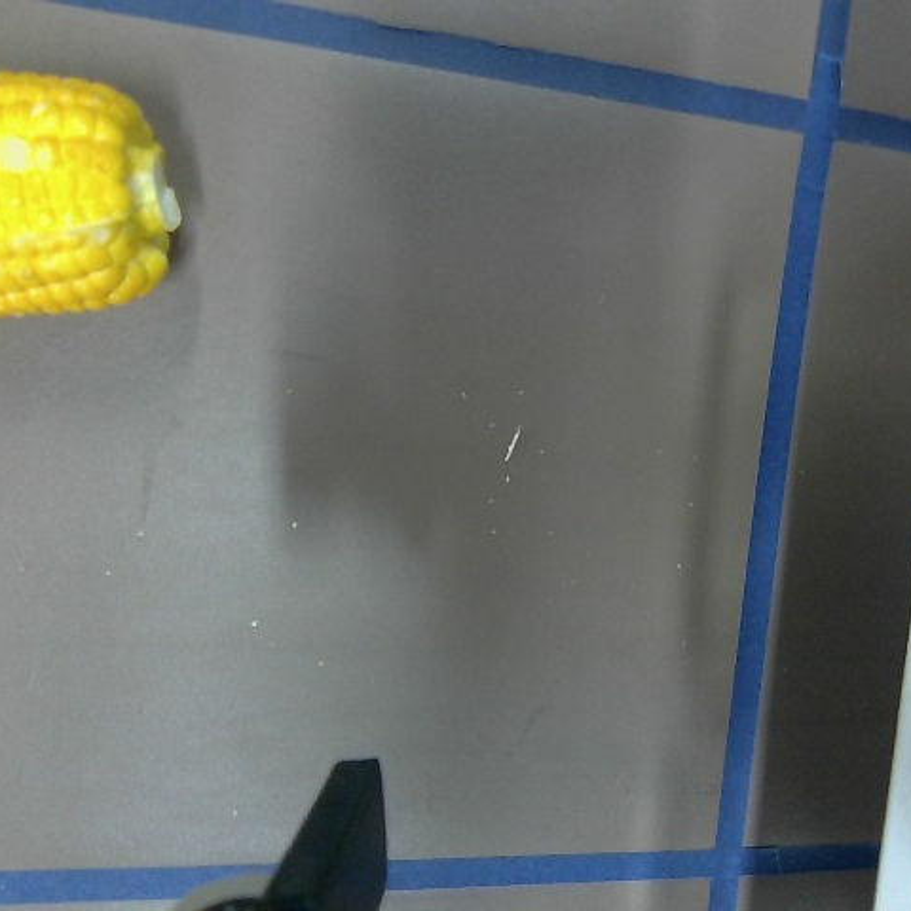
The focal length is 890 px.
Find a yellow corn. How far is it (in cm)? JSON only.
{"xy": [61, 188], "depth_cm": 21.6}
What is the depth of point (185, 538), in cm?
25.5
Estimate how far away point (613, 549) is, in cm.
28.6
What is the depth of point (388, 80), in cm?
24.4
